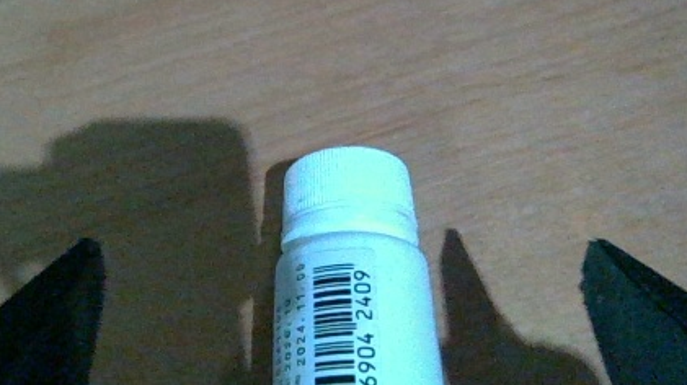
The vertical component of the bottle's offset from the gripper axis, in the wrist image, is 1.5 cm down.
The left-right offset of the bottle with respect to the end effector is 0.4 cm to the right.
